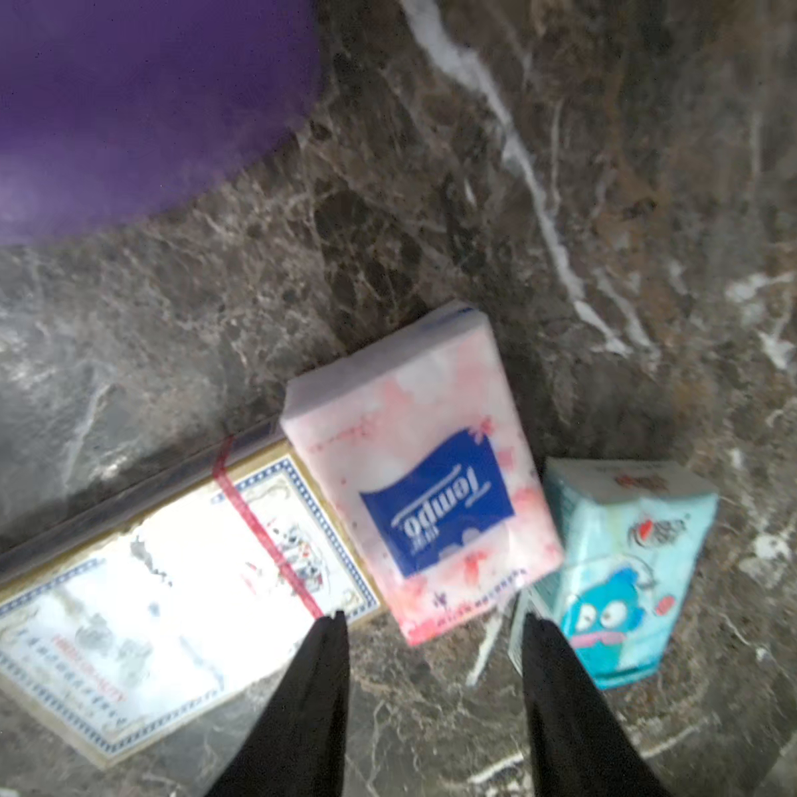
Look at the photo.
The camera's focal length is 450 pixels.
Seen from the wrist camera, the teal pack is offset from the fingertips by 5 centimeters right.
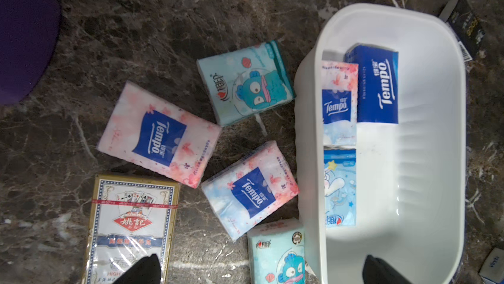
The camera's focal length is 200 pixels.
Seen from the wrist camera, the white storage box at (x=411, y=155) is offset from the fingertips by 17 centimeters right.
